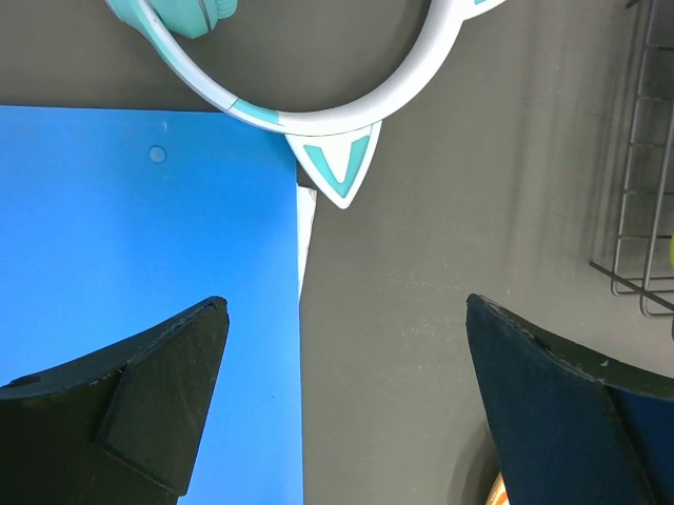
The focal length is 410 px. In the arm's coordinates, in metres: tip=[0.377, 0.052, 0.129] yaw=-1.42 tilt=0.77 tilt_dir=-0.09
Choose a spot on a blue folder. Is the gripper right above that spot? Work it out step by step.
Blue folder: pixel (139, 215)
Spot straight below the gripper: (308, 261)
Gap right in the picture ≈ -0.093 m
Gap up in the picture ≈ 0.030 m
Picture right, in the arm's axes = (cos(yaw), sin(yaw)) = (cos(-1.42), sin(-1.42)) = (0.150, -0.989)
Picture up, in the arm's axes = (-sin(yaw), cos(yaw)) = (0.989, 0.150)
Move = gap right * picture right + gap up * picture up = -0.093 * (0.150, -0.989) + 0.030 * (0.989, 0.150) = (0.016, 0.096) m
Target = tip + move = (0.377, 0.052) + (0.016, 0.096) = (0.393, 0.148) m
Distance to move = sqrt(0.016^2 + 0.096^2) = 0.097 m
Lined up (within 0.02 m)? 0.097 >= 0.02, so no
